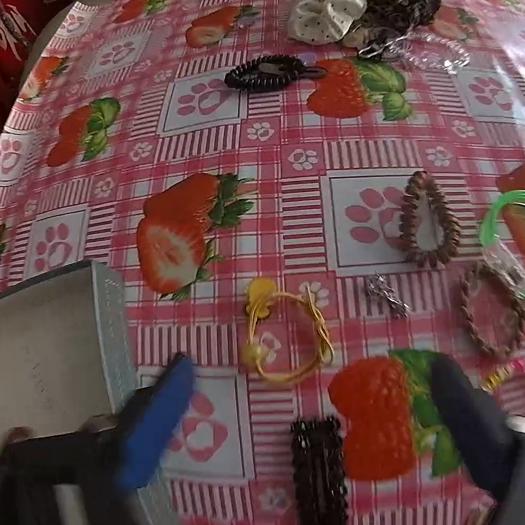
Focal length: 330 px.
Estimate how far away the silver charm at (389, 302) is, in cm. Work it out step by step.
Physical size ~ 3.1 cm
Opposite edges: (368, 277), (402, 317)
Apparent size = sqrt((402 - 368)**2 + (317 - 277)**2) = 52 px
Distance = focal length * physical size / apparent size = 330 * 3.1 / 52 = 19.7 cm
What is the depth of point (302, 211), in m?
0.208
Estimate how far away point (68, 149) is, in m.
0.236
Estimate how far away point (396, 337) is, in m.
0.184
